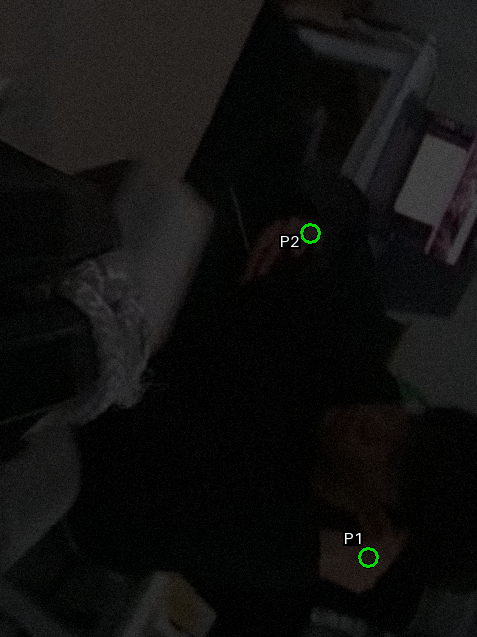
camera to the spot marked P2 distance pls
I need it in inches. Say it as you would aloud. Forty inches
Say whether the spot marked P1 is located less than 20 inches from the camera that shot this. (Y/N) N
